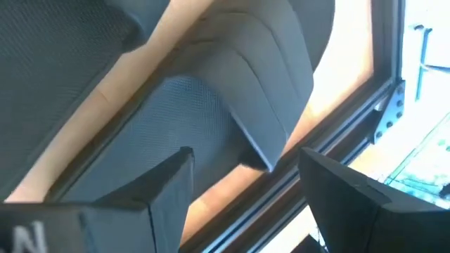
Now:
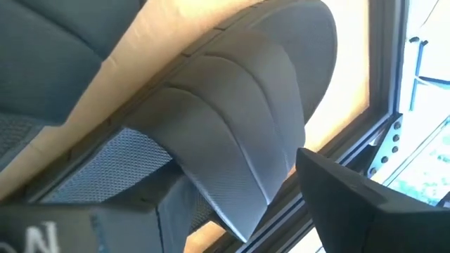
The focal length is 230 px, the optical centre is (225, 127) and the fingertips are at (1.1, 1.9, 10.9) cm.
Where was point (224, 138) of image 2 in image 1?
[252, 79]
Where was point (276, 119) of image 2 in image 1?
[288, 66]
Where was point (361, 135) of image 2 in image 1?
[366, 99]
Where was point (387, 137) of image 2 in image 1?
[391, 102]
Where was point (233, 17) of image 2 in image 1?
out of view
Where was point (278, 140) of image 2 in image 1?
[292, 85]
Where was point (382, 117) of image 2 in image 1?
[386, 81]
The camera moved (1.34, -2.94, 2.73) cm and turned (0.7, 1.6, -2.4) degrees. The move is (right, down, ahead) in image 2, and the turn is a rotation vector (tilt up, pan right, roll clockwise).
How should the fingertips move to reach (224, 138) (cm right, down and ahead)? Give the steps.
In image 1: (252, 79)
Lens distortion: small
Corrected for the turn = (252, 79) rotated by (-0.7, -1.6, 2.4) degrees = (247, 83)
Parallax in y = 83 - 138 = -55 px
Pixels from centre = 83 - 127 = -44 px
Depth = (focal length * move down - pixels from centre * move ahead) / parallax = (230 * (-2.94) - (-44) * 2.73) / (-55) = (-676.2 - (-120.12)) / (-55) = -556.08 / (-55) = 10.1 cm
Right of the camera = (x - centre x) * depth / focal length = (224 - 225) * 10.1 / 230 = 0.0 cm
Down from the camera = (y - centre y) * depth / focal length = (138 - 127) * 10.1 / 230 = 0.5 cm
From the fingertips = (right, down, depth) - fingertips = (0.0, 0.5, 10.1) - (1.1, 1.9, 10.9) = (-1.1, -1.4, -0.8) cm
Between the fingers? maybe
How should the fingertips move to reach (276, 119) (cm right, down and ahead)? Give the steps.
In image 1: (288, 66)
Lens distortion: small
Corrected for the turn = (288, 66) rotated by (-0.7, -1.6, 2.4) degrees = (283, 72)
Parallax in y = 72 - 119 = -47 px
Pixels from centre = 72 - 127 = -55 px
Depth = (focal length * move down - pixels from centre * move ahead) / parallax = (230 * (-2.94) - (-55) * 2.73) / (-47) = (-676.2 - (-150.15)) / (-47) = -526.05 / (-47) = 11.2 cm
Right of the camera = (x - centre x) * depth / focal length = (276 - 225) * 11.2 / 230 = 2.5 cm
Down from the camera = (y - centre y) * depth / focal length = (119 - 127) * 11.2 / 230 = -0.4 cm
From the fingertips = (right, down, depth) - fingertips = (2.5, -0.4, 11.2) - (1.1, 1.9, 10.9) = (1.4, -2.3, 0.3) cm
Between the fingers? no
